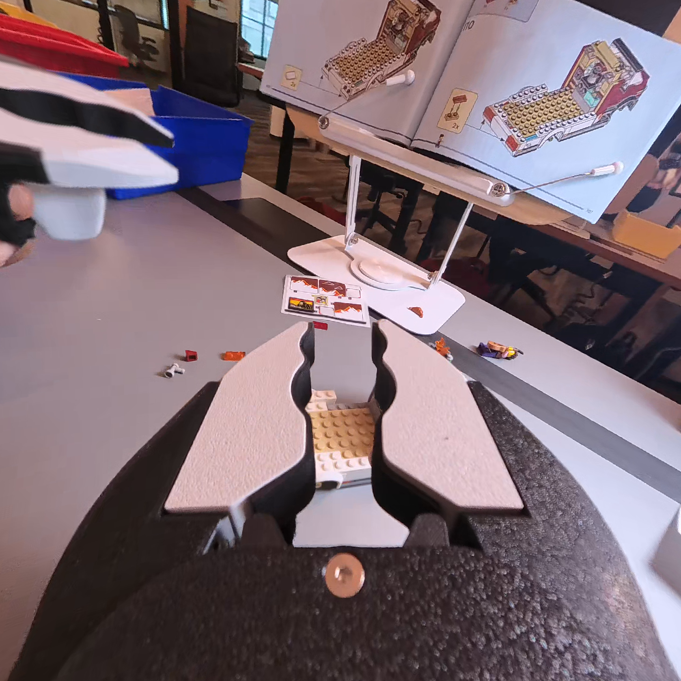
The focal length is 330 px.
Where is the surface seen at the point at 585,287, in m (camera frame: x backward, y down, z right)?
(-2.952, -0.480, 2.227)

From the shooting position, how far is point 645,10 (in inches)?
9.67

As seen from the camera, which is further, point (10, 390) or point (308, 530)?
point (10, 390)

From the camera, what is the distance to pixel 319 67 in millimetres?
342

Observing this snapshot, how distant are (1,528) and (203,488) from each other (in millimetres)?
170

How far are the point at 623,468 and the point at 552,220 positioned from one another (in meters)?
0.23

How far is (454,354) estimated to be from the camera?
1.173 ft

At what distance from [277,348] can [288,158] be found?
260.1 cm

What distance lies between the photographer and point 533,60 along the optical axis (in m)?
0.26

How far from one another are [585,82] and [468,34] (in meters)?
0.10

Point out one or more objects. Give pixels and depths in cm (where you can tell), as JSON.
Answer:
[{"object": "grey pin", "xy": [173, 371], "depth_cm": 24.4}, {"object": "campfire build", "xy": [442, 344]}, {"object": "partly built camper chassis", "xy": [341, 435], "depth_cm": 21.6}, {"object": "dark red brick", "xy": [191, 355], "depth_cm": 25.8}, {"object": "minifigure", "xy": [498, 349], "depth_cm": 35.9}, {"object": "open instruction booklet", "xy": [482, 83], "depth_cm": 27.7}]

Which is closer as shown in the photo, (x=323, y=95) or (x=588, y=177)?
(x=588, y=177)

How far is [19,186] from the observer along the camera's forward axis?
0.498ft

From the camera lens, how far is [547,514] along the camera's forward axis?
60 millimetres

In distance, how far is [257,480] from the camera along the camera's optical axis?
0.220 ft

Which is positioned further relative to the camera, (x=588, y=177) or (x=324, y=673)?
(x=588, y=177)

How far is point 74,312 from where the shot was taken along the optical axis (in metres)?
0.27

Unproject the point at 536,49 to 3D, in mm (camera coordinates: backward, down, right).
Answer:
(-262, -231, 156)
